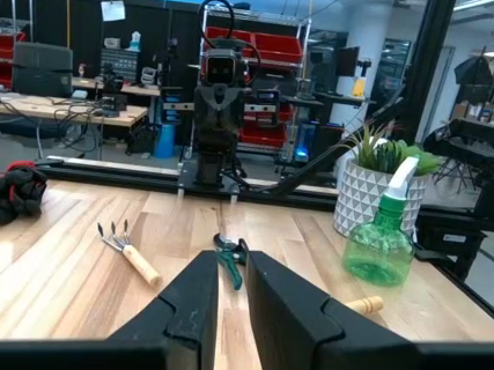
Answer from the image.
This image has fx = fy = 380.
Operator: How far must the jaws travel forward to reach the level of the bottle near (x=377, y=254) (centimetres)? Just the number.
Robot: 34.2
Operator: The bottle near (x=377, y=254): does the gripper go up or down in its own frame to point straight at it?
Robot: down
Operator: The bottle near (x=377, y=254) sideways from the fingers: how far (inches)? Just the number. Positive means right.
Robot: 8.7
